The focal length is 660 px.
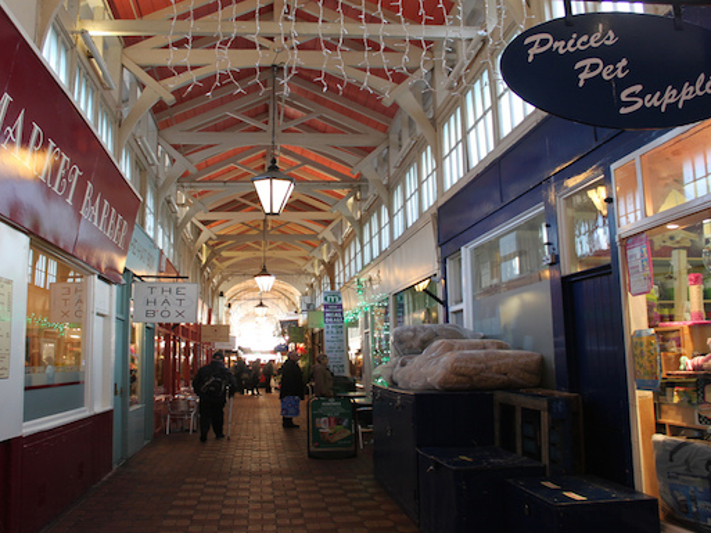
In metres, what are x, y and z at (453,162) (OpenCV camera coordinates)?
(1.39, -1.47, 9.44)

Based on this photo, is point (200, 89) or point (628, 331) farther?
point (200, 89)

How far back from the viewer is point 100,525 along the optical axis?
18.3 ft

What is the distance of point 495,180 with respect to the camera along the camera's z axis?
756cm

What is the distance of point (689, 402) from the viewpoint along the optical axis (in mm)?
4411

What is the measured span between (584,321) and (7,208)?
4.55m

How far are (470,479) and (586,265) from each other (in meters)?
2.12

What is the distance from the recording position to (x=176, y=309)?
891 centimetres

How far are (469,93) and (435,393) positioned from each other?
468cm

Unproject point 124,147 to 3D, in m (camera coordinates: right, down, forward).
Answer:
(-3.29, -1.69, 9.30)

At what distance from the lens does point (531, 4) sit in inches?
249

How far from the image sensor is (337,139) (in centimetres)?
1292

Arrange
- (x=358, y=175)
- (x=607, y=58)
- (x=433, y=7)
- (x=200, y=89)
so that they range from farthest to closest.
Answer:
(x=358, y=175) → (x=200, y=89) → (x=433, y=7) → (x=607, y=58)

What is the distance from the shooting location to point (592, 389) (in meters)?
5.43

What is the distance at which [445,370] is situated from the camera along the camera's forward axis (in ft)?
19.0

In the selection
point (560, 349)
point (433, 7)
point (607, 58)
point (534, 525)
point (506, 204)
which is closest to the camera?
point (607, 58)

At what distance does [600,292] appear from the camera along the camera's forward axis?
17.4 ft

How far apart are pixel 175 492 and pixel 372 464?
9.04ft

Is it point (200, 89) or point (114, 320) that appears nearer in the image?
point (114, 320)

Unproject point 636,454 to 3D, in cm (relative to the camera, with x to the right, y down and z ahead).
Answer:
(197, 132, 472)

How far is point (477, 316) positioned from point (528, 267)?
1676mm

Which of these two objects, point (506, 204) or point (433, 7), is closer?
point (506, 204)

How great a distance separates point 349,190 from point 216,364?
22.7ft
